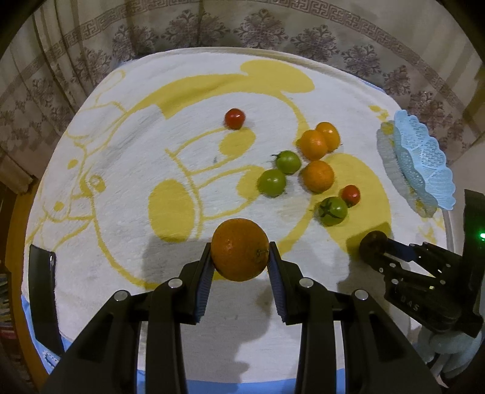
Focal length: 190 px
Question: How broad is the orange at (239,246) in cm? Format: JSON
Answer: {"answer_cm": 3.3}

Question: Depth of the white-and-yellow cloth at (147,170) from the viewer in cm? Format: JSON
Answer: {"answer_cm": 21.0}

